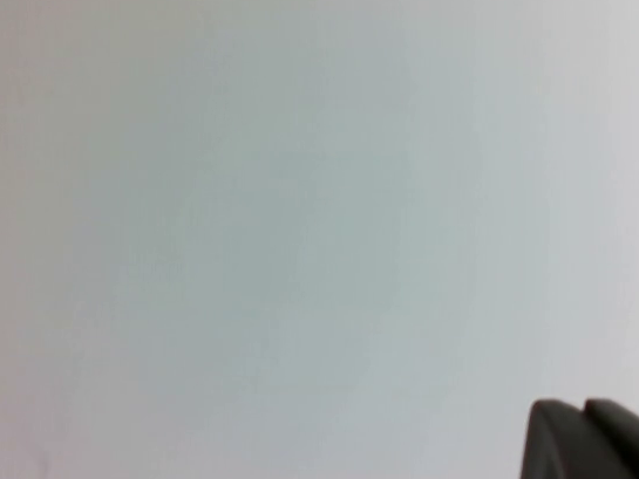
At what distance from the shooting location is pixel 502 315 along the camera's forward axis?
0.460m

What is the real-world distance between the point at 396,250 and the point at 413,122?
0.082 m

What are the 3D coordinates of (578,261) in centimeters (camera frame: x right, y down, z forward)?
(16.3, 1.4, 45.6)

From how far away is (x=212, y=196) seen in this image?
46.7 centimetres

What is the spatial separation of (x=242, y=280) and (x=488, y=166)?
6.86 inches

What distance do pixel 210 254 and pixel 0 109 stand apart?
0.167 metres

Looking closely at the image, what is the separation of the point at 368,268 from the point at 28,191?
0.232m

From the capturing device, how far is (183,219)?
46.9 cm

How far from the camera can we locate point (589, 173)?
45.3 centimetres

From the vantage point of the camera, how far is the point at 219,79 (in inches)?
18.15

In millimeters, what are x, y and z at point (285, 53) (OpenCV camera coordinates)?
(-22, -119, 457)

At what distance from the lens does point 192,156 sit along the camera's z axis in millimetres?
466

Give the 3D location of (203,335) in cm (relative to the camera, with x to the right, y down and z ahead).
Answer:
(-7.8, 6.4, 47.1)

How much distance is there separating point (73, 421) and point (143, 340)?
0.244 ft

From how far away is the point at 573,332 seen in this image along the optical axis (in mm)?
457

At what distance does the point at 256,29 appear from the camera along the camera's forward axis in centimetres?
45.6

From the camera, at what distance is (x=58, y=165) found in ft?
1.541

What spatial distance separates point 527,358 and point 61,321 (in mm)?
308
